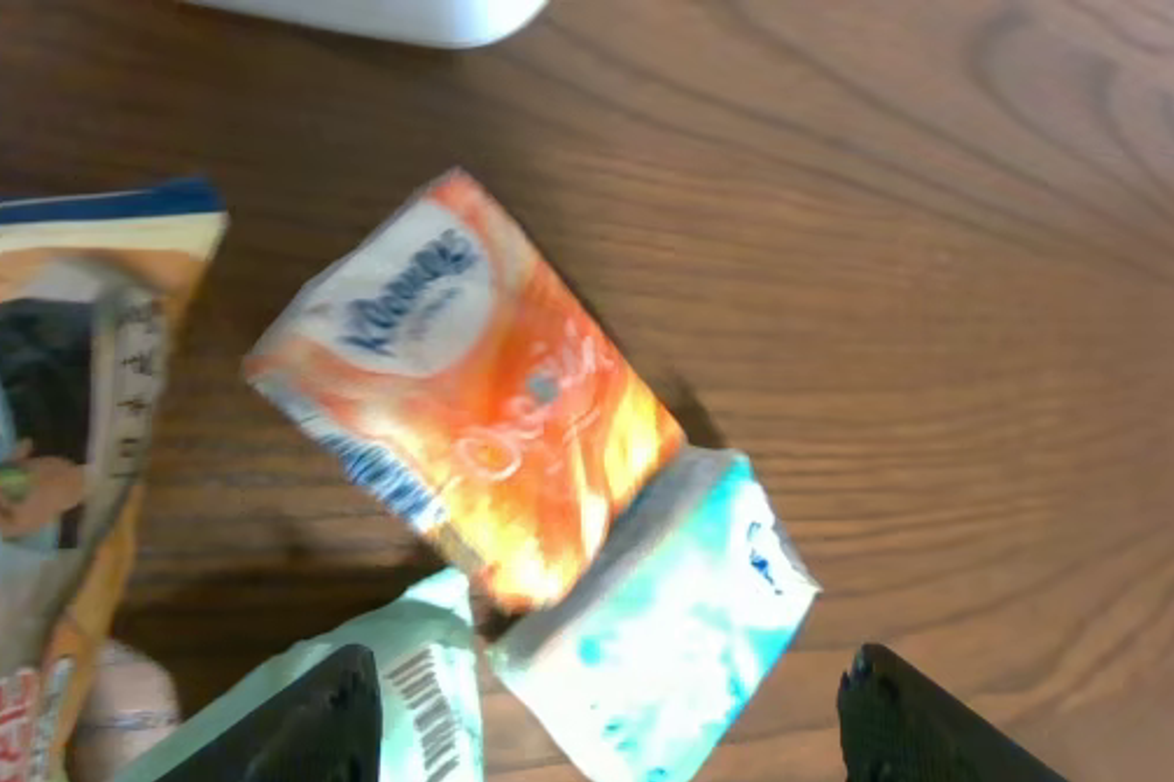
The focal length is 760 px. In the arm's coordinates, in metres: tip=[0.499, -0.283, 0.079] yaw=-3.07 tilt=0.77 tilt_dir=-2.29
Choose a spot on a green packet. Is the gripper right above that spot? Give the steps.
Green packet: at (416, 633)
Spot straight below the gripper: (408, 603)
Gap right in the image: about 0.000 m
Gap up in the image: about -0.005 m
Image right, in the arm's axes = (cos(yaw), sin(yaw)) = (cos(-3.07), sin(-3.07)) = (-0.997, -0.072)
Image up, in the arm's axes = (-sin(yaw), cos(yaw)) = (0.072, -0.997)
Move = gap right * image right + gap up * image up = 0.000 * (-0.997, -0.072) + (-0.005) * (0.072, -0.997) = (0.000, 0.005) m
Goal = tip + move = (0.499, -0.283) + (0.000, 0.005) = (0.499, -0.278) m
Length of the move = sqrt(0.000^2 + 0.005^2) = 0.005 m
Lined up (within 0.02 m)? 0.005 < 0.02, so yes
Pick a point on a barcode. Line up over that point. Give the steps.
Barcode: at (416, 680)
Spot straight below the gripper: (408, 603)
Gap right in the image: about -0.003 m
Gap up in the image: about -0.012 m
Image right, in the arm's axes = (cos(yaw), sin(yaw)) = (cos(-3.07), sin(-3.07)) = (-0.997, -0.072)
Image up, in the arm's axes = (-sin(yaw), cos(yaw)) = (0.072, -0.997)
Move = gap right * image right + gap up * image up = -0.003 * (-0.997, -0.072) + (-0.012) * (0.072, -0.997) = (0.002, 0.012) m
Goal = tip + move = (0.499, -0.283) + (0.002, 0.012) = (0.501, -0.271) m
Length of the move = sqrt(0.002^2 + 0.012^2) = 0.012 m
Lined up before the move (within 0.02 m)? 0.012 < 0.02, so yes
